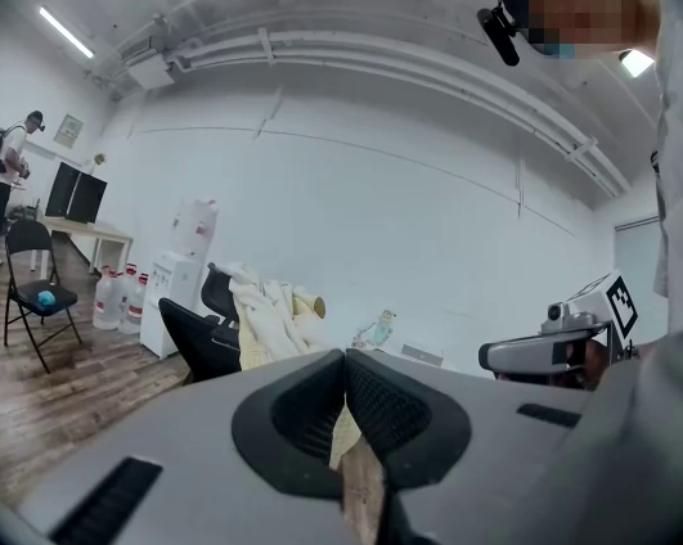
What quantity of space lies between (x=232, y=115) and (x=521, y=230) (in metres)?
3.069

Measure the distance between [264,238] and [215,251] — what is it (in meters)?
0.476

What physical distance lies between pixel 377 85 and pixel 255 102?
1.295 metres

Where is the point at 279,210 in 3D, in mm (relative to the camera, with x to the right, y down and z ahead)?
(-491, -490, 1447)

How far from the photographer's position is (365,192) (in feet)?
4.616

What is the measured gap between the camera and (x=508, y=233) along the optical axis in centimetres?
132.4

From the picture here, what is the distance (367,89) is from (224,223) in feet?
6.176

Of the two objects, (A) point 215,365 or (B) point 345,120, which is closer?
(A) point 215,365

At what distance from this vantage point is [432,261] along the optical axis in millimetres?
1365

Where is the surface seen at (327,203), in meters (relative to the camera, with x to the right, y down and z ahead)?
(-0.109, -0.527, 1.424)

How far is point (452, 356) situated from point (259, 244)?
174.1 centimetres

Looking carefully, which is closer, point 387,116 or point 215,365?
point 215,365

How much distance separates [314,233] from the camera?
4.676ft

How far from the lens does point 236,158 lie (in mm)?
1492

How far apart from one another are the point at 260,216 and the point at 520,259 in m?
2.219

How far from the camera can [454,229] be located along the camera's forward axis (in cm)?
135.8

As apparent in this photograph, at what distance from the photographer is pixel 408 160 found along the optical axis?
54.84 inches

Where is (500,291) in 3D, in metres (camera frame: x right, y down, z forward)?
(1.292, 0.174, 1.321)

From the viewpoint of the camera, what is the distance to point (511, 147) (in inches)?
52.41

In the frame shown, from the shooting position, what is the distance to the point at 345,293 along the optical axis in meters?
1.401
